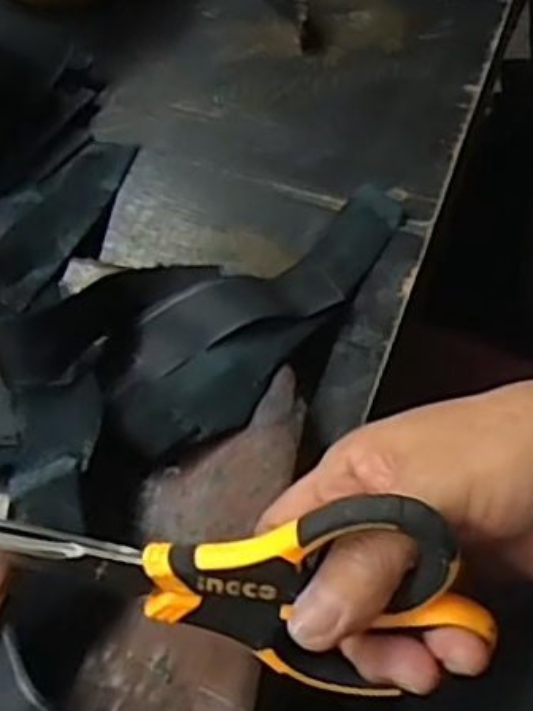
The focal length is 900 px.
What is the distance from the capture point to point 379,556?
0.265 m

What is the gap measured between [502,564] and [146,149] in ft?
0.855

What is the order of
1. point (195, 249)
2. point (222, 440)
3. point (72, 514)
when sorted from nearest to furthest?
point (72, 514)
point (222, 440)
point (195, 249)

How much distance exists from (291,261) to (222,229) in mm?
37

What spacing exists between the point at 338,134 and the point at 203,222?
84mm

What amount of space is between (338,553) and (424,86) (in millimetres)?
275

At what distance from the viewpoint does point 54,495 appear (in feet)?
1.009

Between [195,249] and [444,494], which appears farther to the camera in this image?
[195,249]

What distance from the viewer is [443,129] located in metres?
0.440

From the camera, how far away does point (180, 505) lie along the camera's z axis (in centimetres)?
34.1

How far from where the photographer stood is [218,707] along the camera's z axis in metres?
0.306

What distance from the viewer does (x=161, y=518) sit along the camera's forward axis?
338mm

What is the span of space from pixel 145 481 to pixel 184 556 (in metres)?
0.067

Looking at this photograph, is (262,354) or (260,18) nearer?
(262,354)

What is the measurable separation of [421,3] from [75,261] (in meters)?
0.238

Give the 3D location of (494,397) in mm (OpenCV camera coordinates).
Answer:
(72, 13, 284)

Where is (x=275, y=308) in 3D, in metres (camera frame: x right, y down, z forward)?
(0.004, -0.020, 0.374)

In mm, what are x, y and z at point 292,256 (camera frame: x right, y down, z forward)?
(12, -46, 412)

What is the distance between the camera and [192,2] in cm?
48.9

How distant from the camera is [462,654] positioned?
272mm

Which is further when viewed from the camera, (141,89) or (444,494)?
(141,89)

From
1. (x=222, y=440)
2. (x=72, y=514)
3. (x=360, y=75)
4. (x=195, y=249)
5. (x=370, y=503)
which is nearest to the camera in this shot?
(x=370, y=503)

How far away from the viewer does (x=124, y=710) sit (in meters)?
0.308
